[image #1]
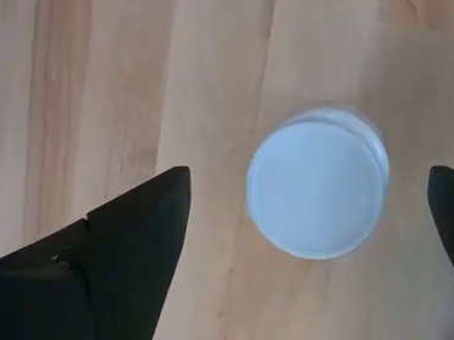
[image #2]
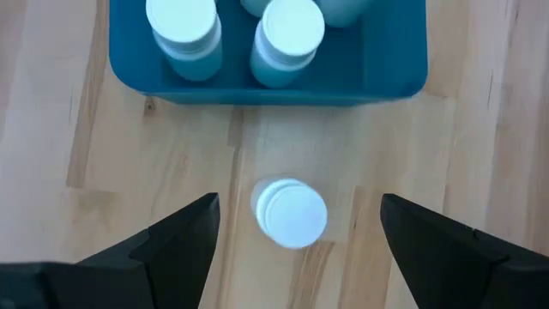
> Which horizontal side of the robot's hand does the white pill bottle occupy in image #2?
Left
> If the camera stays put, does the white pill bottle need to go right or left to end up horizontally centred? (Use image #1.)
Left
